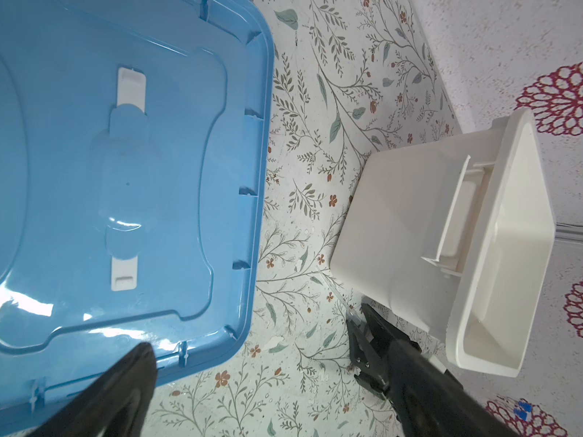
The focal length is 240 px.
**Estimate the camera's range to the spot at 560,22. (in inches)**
~15.5 inches

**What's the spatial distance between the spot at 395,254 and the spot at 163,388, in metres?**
~0.273 metres

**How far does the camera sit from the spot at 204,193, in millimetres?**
~229 millimetres

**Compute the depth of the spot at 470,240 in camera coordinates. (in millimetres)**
~227 millimetres

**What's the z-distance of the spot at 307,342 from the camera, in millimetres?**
~356 millimetres

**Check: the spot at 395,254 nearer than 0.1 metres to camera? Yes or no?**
No

